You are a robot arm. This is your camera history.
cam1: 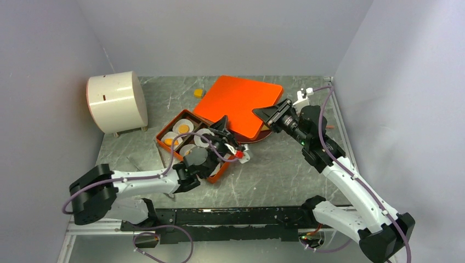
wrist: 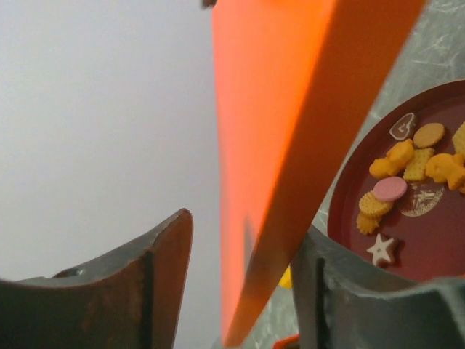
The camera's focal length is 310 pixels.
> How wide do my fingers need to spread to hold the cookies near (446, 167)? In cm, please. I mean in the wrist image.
4.7 centimetres
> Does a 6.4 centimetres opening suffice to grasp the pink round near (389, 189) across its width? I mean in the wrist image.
Yes
